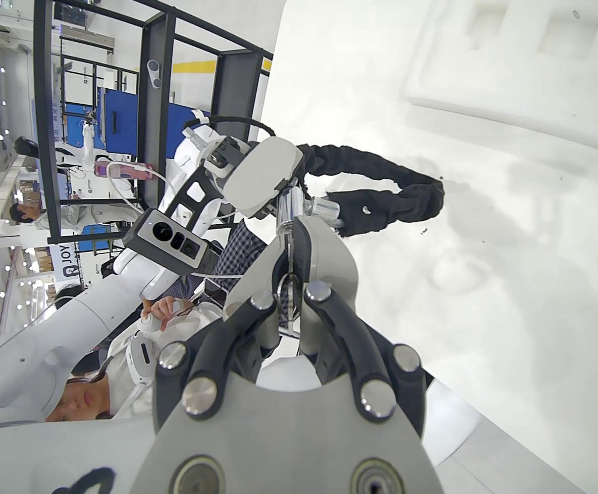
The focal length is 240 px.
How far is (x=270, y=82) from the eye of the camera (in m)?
0.562

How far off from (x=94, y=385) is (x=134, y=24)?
129.4 centimetres

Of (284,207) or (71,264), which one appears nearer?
(284,207)

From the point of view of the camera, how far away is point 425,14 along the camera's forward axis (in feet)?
1.016

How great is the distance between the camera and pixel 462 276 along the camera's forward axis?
1.125 feet

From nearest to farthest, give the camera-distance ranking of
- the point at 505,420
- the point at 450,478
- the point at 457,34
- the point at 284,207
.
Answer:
the point at 284,207
the point at 457,34
the point at 505,420
the point at 450,478

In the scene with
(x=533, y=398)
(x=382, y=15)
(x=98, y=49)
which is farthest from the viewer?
(x=98, y=49)

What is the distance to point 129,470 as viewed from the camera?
0.241 meters

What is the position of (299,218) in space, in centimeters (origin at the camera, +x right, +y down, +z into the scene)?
(-0.1, -1.5, 12.1)

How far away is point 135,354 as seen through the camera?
72.9cm

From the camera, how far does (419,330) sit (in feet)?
1.312

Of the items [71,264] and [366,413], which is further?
[71,264]

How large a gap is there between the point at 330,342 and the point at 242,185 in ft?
0.403

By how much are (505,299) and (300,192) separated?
0.339 metres

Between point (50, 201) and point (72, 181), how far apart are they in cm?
392.9

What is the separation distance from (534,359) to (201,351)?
426mm

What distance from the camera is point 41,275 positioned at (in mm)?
3834

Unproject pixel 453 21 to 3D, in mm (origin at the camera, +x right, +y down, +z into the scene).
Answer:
(203, -296, 268)

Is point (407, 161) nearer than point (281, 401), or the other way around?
point (281, 401)

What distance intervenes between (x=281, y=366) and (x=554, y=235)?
0.472 meters

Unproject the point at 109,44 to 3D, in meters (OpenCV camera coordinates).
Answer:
(-3.581, -3.781, 3.850)

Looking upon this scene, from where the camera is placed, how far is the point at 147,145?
101.5 cm

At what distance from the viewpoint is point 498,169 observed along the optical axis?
0.293 m
